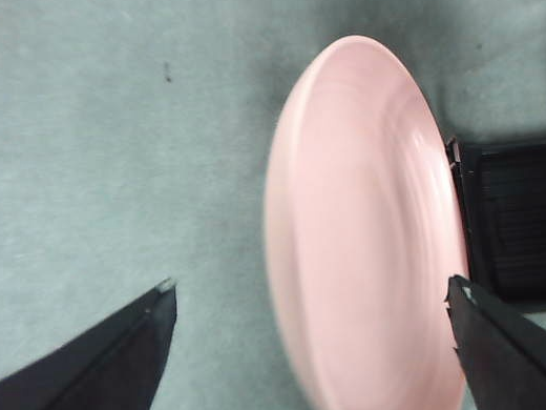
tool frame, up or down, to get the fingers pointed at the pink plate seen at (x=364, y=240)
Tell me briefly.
You'd move down.
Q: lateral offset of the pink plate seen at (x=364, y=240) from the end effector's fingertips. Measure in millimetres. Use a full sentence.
For the fingers to line up with the pink plate seen at (x=364, y=240), the hand should shift 26 mm right.
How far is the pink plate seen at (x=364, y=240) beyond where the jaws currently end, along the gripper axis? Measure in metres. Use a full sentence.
For the fingertips to be even with the pink plate seen at (x=364, y=240), the arm must advance 0.119 m.
